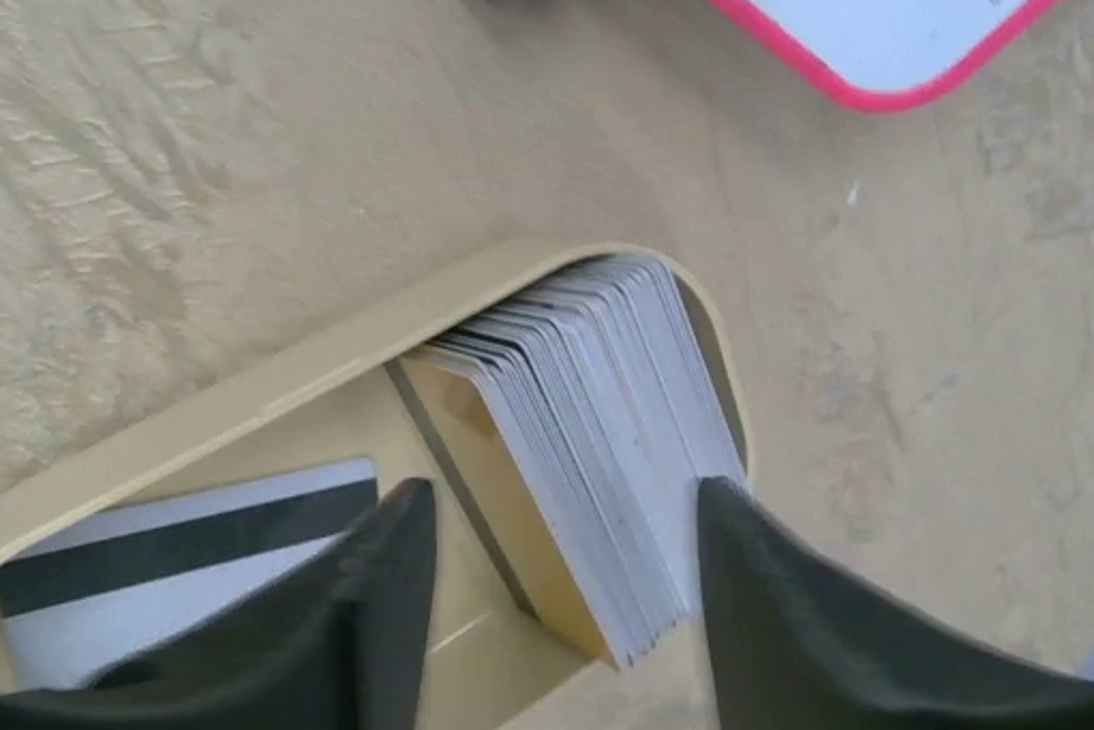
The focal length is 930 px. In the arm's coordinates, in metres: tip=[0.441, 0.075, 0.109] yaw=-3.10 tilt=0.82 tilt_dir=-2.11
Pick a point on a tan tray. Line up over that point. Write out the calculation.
Tan tray: at (245, 416)
Going straight down, the gripper lands at: (368, 379)
Error right in the picture ≈ -0.037 m
Error up in the picture ≈ 0.005 m (measured in the arm's xy plane; from this camera angle, the point appears below the landing spot)
Picture right, in the arm's axes = (cos(yaw), sin(yaw)) = (cos(-3.10), sin(-3.10)) = (-0.999, -0.042)
Picture up, in the arm's axes = (-sin(yaw), cos(yaw)) = (0.042, -0.999)
Move = error right * picture right + error up * picture up = -0.037 * (-0.999, -0.042) + 0.005 * (0.042, -0.999) = (0.037, -0.003) m
Goal = tip + move = (0.441, 0.075) + (0.037, -0.003) = (0.478, 0.072) m
Length of the move = sqrt(0.037^2 + (-0.003)^2) = 0.037 m
Already lined up (within 0.02 m)? 0.037 >= 0.02, so no
